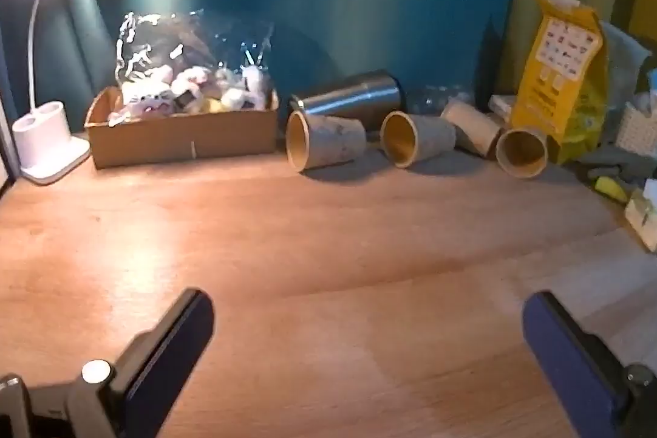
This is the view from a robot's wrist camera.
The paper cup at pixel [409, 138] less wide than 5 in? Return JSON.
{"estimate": true}
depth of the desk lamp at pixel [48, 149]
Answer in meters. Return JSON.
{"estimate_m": 0.358}
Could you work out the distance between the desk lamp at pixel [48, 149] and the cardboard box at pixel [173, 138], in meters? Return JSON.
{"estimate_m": 0.194}
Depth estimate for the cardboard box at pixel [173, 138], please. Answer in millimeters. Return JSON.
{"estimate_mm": 413}
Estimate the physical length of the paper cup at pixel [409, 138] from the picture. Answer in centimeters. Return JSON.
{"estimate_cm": 9.6}
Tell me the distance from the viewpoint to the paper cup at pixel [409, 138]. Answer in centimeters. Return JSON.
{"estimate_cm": 49.0}
